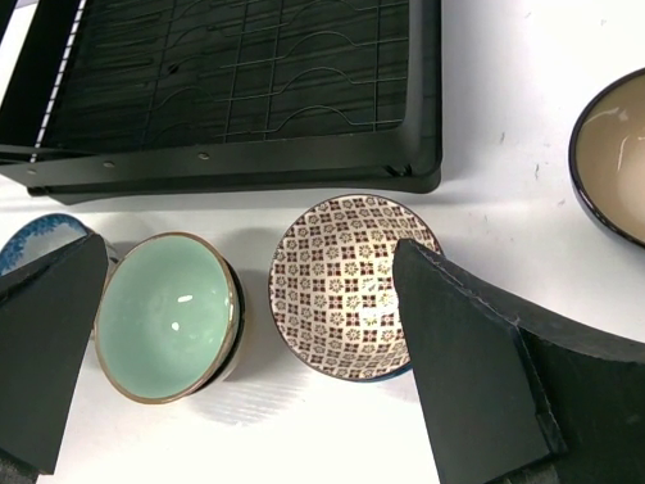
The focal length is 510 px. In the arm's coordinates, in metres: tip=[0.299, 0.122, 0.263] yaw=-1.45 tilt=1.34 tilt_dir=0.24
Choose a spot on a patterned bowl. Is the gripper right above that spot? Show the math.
Patterned bowl: pixel (335, 303)
Going straight down, the gripper lands at: (415, 350)
Offset right in the picture ~ -0.047 m
Offset up in the picture ~ 0.032 m
Picture right, in the arm's axes = (cos(yaw), sin(yaw)) = (cos(-1.45), sin(-1.45)) = (0.121, -0.993)
Picture up, in the arm's axes = (-sin(yaw), cos(yaw)) = (0.993, 0.121)
Move = offset right * picture right + offset up * picture up = -0.047 * (0.121, -0.993) + 0.032 * (0.993, 0.121) = (0.026, 0.051) m
Goal = tip + move = (0.299, 0.122) + (0.026, 0.051) = (0.325, 0.173) m
Length of the move = sqrt(0.026**2 + 0.051**2) = 0.057 m
Lined up (within 0.02 m)? 0.057 >= 0.02, so no
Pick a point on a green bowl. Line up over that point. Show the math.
Green bowl: pixel (167, 322)
Going straight down, the gripper lands at: (415, 350)
Offset right in the picture ~ -0.180 m
Offset up in the picture ~ 0.024 m
Picture right, in the arm's axes = (cos(yaw), sin(yaw)) = (cos(-1.45), sin(-1.45)) = (0.121, -0.993)
Picture up, in the arm's axes = (-sin(yaw), cos(yaw)) = (0.993, 0.121)
Move = offset right * picture right + offset up * picture up = -0.180 * (0.121, -0.993) + 0.024 * (0.993, 0.121) = (0.002, 0.182) m
Goal = tip + move = (0.299, 0.122) + (0.002, 0.182) = (0.301, 0.304) m
Length of the move = sqrt(0.002**2 + 0.182**2) = 0.182 m
Lined up before moving (within 0.02 m)? 0.182 >= 0.02, so no
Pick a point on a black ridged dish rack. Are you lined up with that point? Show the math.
Black ridged dish rack: pixel (246, 40)
Going straight down, the gripper lands at: (415, 350)
Offset right in the picture ~ -0.125 m
Offset up in the picture ~ 0.300 m
Picture right, in the arm's axes = (cos(yaw), sin(yaw)) = (cos(-1.45), sin(-1.45)) = (0.121, -0.993)
Picture up, in the arm's axes = (-sin(yaw), cos(yaw)) = (0.993, 0.121)
Move = offset right * picture right + offset up * picture up = -0.125 * (0.121, -0.993) + 0.300 * (0.993, 0.121) = (0.283, 0.160) m
Goal = tip + move = (0.299, 0.122) + (0.283, 0.160) = (0.582, 0.282) m
Length of the move = sqrt(0.283**2 + 0.160**2) = 0.325 m
Lined up (within 0.02 m)? 0.325 >= 0.02, so no
